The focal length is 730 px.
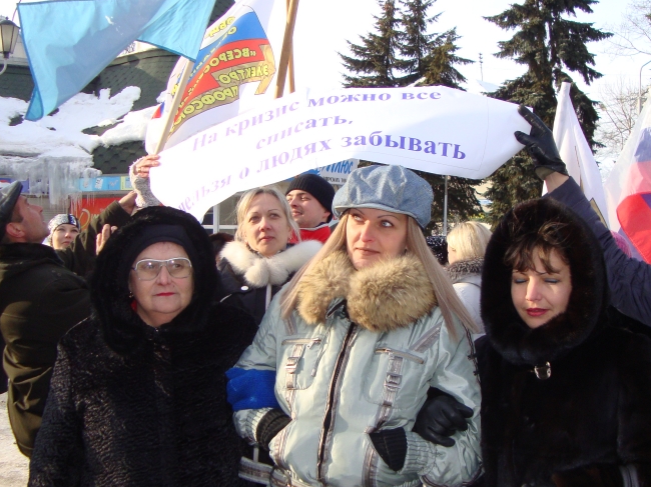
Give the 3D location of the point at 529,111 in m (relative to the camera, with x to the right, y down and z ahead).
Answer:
(0.82, -0.53, 3.00)

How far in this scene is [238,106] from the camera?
5.20 metres

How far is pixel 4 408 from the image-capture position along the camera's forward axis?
727cm

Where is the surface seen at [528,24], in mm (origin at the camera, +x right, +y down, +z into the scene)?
(5849, -6315, 21476)

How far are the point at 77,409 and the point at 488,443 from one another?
1.22 meters

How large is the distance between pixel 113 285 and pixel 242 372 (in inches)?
18.5

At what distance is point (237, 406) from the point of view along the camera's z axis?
219 centimetres

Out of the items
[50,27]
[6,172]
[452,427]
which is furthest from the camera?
[6,172]

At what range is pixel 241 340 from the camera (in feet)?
7.69

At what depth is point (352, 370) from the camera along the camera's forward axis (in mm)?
2050

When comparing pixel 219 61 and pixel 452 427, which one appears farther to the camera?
pixel 219 61

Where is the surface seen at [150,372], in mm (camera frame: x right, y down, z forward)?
(-529, 391, 2191)

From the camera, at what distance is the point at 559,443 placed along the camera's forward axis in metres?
1.99

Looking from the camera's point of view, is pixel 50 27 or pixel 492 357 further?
pixel 50 27

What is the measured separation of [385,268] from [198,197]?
159 cm

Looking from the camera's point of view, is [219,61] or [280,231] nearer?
[280,231]

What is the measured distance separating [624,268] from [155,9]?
341 cm

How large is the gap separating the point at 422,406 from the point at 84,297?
1.81 m

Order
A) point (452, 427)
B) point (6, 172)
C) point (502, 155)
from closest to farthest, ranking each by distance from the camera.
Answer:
point (452, 427)
point (502, 155)
point (6, 172)

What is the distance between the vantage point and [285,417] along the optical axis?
213 cm

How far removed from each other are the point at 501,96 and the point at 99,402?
21.2 metres

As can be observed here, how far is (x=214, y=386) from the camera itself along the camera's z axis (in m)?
2.24

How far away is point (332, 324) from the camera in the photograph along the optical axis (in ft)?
7.09
